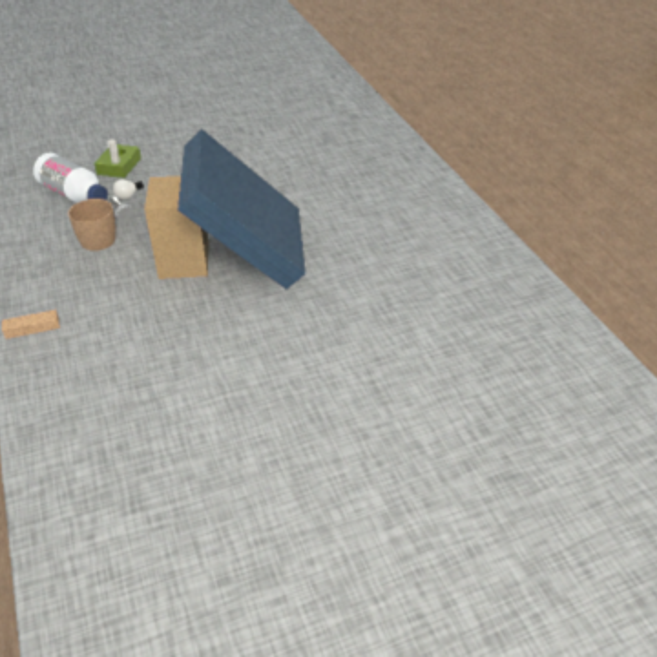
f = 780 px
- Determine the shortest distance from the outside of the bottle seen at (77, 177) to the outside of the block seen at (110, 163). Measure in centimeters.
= 3.4
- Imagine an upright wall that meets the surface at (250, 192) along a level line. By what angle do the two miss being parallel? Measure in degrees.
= 43
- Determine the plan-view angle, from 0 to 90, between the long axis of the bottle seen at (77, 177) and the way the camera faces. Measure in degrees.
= 51
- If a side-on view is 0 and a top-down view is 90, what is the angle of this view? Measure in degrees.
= 42
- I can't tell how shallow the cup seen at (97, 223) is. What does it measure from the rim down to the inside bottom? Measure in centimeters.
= 4.8
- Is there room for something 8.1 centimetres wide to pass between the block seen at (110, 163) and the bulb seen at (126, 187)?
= nope
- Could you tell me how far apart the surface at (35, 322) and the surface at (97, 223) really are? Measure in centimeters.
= 18.0
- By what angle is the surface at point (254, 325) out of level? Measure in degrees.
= 0
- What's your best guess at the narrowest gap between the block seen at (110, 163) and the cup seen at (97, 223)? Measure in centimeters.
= 14.4
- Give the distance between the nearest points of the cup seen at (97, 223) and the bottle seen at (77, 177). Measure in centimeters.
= 4.1
